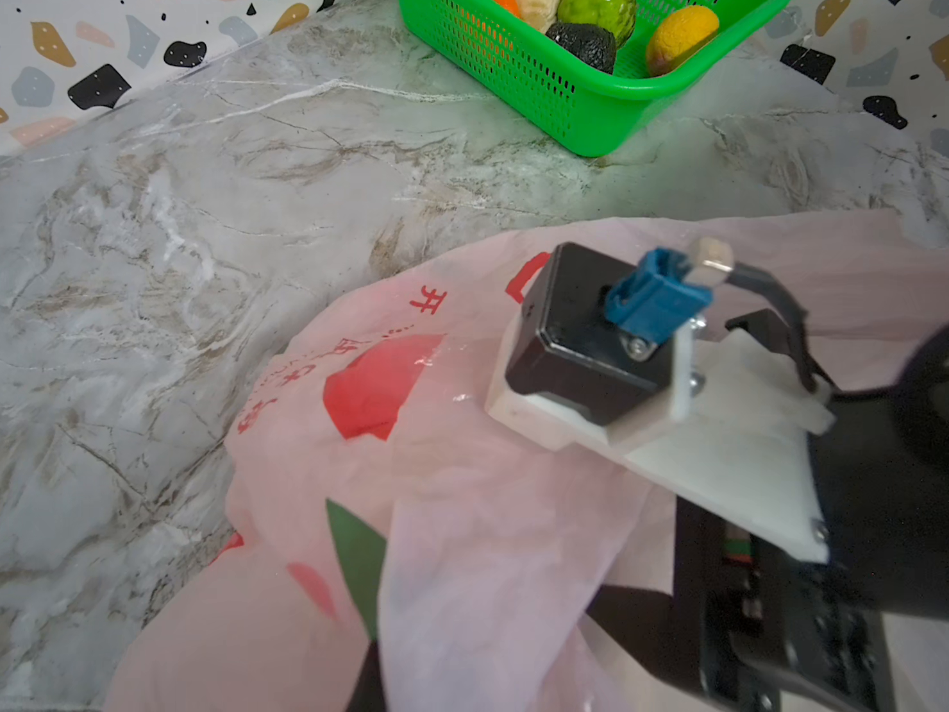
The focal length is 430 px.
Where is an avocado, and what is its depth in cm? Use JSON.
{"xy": [588, 42], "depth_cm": 40.5}
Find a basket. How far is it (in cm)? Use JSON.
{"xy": [588, 106], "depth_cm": 36.7}
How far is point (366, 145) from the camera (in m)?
0.435
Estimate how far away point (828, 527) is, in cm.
11.1
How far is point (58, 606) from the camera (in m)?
0.269
